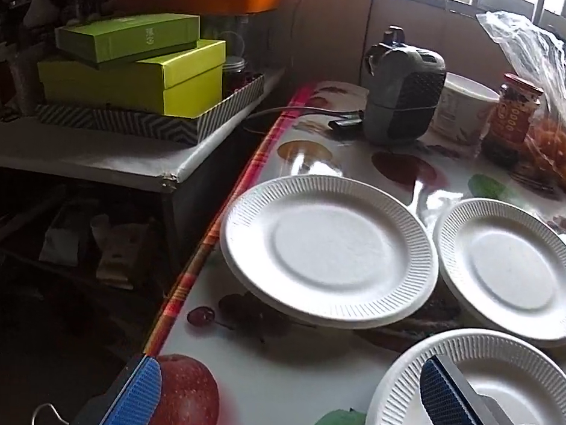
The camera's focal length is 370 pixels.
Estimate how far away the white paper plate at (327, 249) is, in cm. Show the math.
Real size ≈ 17.1 cm
Edge pixels: (221, 227), (436, 273)
Size in the image = √((436 − 221)² + (273 − 227)²) = 220 px
Depth = focal length × real size ÷ size in the image = 370 × 17.1 ÷ 220 = 28.8 cm
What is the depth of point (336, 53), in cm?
67.8
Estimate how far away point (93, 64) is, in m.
0.355
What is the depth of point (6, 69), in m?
0.469
